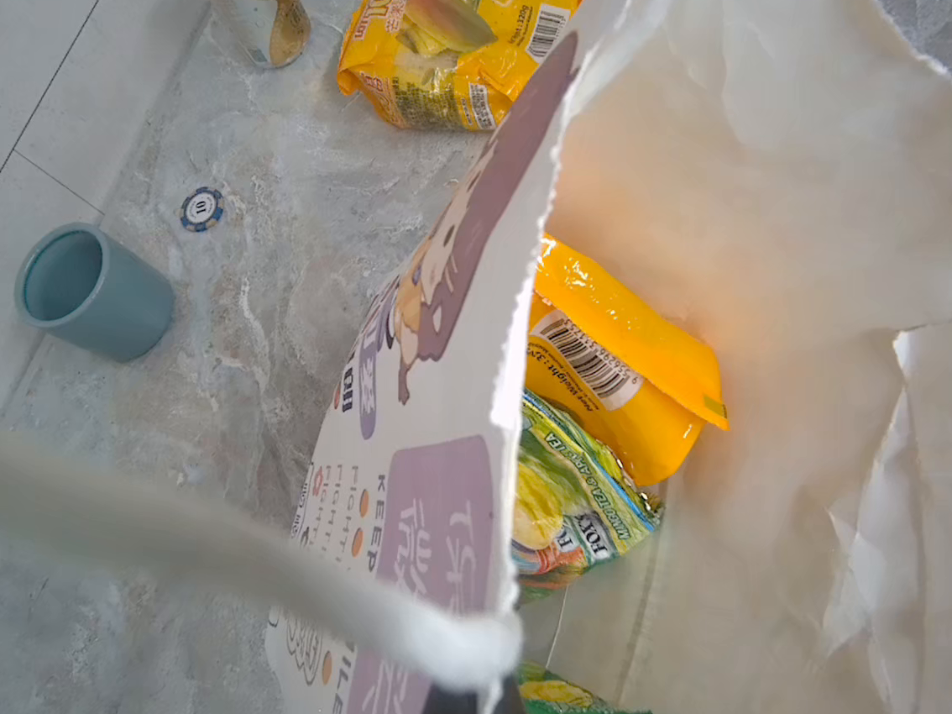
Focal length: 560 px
Q1. Suppose a hand passes sideways just in front of the lens, blocking the blue cup later than the yellow-orange snack packet at (612, 360). From which side, left or right, did it enter?
A1. right

Q2. If the blue cup is tapped gently on its right side as the camera sees it, so it shifts a bit, are the yellow-orange snack packet at (612, 360) and the blue cup further apart or closer together afterwards?
A2. further apart

Q3. If pixel size alone were used to judge real size, would that method overestimate or underestimate the yellow-orange snack packet at (612, 360) relative to the poker chip at (203, 206)?
A3. overestimate

Q4. After a quarter turn clockwise of the image, which of the yellow-orange snack packet at (612, 360) or the poker chip at (203, 206) lies closer to the right edge?
A4. the poker chip

Q5. If you counted objects on each side of the photo's vertical midline, which side's count, left or right, would include the poker chip at (203, 206)?
A5. left

